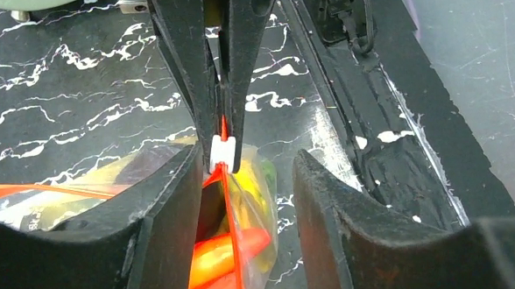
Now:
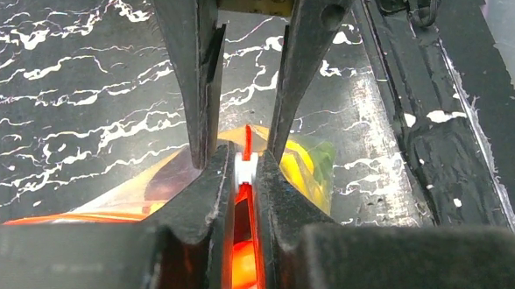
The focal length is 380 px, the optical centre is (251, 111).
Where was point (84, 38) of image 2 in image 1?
[29, 89]
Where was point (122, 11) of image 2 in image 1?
[69, 60]
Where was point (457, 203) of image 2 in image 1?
[417, 220]
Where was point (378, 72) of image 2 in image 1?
[327, 99]
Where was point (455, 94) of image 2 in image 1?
[401, 113]
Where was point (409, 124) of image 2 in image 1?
[361, 147]
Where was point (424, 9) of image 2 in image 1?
[362, 38]
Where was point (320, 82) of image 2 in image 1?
[272, 114]
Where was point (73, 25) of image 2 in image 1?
[17, 77]
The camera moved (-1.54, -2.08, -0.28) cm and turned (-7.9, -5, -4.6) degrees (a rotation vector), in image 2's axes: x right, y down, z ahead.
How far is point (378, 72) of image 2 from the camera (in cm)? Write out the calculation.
In image 1: (327, 99)
Lens distortion: small
Without the rotation = (327, 99) rotated by (7.9, 5, 4.6) degrees = (366, 53)
Shift in y = 53 - 72 = -19 px
Pixels from centre = 53 - 111 = -58 px
Depth = (focal length × move down - pixels from centre × move ahead) / shift = (380 × (-2.08) - (-58) × (-0.28)) / (-19) = (-790.4 - 16.24) / (-19) = -806.64 / (-19) = 42.5 cm
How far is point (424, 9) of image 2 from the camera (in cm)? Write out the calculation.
In image 1: (362, 38)
Lens distortion: small
Without the rotation = (362, 38) rotated by (7.9, 5, 4.6) degrees = (412, -10)
Shift in y = -10 - 9 = -19 px
Pixels from centre = -10 - 111 = -121 px
Depth = (focal length × move down - pixels from centre × move ahead) / shift = (380 × (-2.08) - (-121) × (-0.28)) / (-19) = (-790.4 - 33.88) / (-19) = -824.28 / (-19) = 43.4 cm
